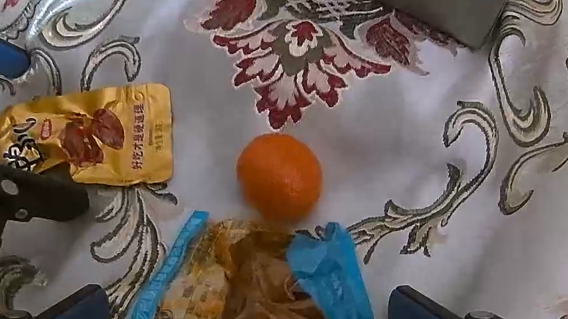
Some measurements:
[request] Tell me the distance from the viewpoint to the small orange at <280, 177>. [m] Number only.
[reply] 0.174
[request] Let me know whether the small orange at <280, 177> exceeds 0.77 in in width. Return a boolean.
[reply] true
